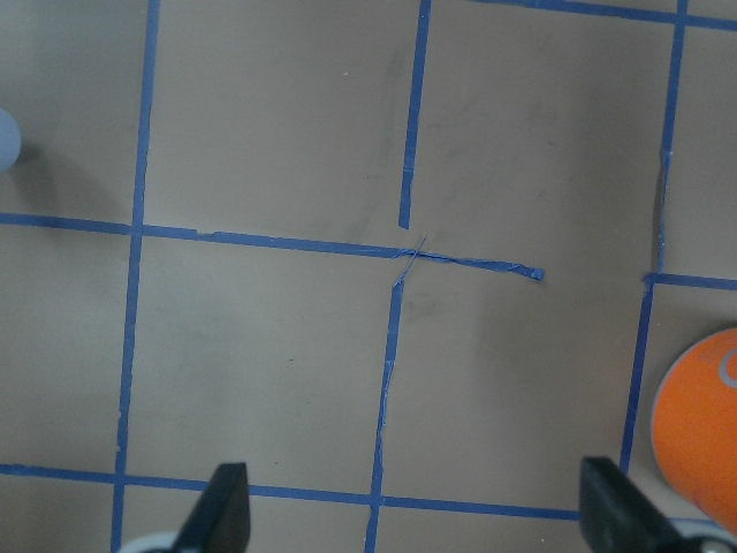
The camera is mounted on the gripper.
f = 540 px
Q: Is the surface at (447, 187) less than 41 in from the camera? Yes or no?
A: yes
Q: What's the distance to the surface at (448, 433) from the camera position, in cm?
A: I'd say 51.1 cm.
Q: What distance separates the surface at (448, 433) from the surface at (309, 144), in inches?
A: I get 11.9 in.
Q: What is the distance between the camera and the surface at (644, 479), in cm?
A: It's about 51.8 cm away.
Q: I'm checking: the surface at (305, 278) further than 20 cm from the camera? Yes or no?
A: yes
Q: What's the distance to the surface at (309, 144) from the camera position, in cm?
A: About 48.9 cm from the camera.
